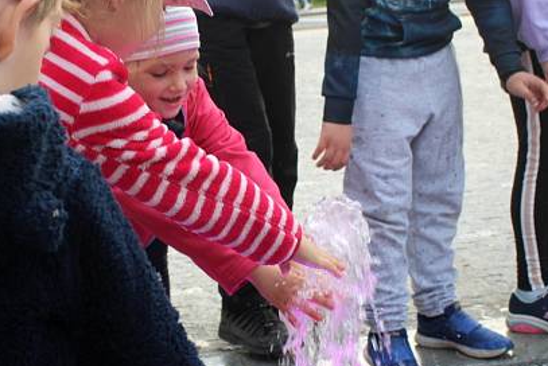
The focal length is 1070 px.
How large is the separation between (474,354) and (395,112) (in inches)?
33.4

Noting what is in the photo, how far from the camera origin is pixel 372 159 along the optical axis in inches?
129

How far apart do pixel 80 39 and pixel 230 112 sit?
1.67m

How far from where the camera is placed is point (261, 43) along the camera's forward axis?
3698 mm

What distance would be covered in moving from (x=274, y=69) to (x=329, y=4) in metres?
0.60

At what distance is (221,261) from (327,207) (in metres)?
0.85

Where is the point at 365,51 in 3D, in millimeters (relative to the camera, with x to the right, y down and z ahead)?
(281, -405, 3317)

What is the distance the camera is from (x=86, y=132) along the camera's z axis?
185 centimetres

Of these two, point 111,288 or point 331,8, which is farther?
point 331,8

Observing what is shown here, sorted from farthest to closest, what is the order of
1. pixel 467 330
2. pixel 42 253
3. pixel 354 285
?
pixel 467 330
pixel 354 285
pixel 42 253

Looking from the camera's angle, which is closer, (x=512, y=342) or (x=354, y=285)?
(x=354, y=285)

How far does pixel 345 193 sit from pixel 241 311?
56 cm

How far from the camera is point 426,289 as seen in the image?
11.6ft

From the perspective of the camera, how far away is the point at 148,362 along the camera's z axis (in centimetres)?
139

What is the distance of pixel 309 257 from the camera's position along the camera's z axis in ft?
6.75

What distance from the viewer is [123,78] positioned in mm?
1905

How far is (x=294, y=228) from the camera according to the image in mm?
2022

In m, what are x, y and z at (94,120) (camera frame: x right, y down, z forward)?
(-0.31, -0.11, 1.84)

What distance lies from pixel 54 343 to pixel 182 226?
71cm

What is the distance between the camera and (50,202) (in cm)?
121

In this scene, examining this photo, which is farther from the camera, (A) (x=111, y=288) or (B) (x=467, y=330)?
(B) (x=467, y=330)

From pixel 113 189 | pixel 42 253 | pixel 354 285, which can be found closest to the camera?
pixel 42 253

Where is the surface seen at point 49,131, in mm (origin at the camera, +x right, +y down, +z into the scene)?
(-261, -60, 1227)
